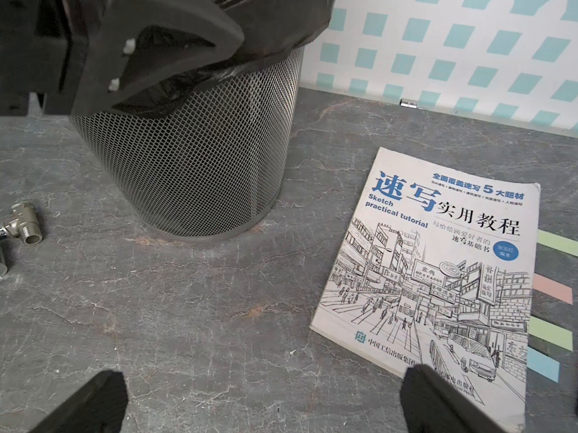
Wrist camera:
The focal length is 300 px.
(1) Looking through the camera, which side of the book does the pink sticky note not sit on, right or left?
Solution: Left
(2) Would the book survive a crop that discards the left half of the image?
Solution: Yes
(3) Coming at the pink sticky note from the side nearest the gripper: is that from the right or left in the image?
Solution: Left
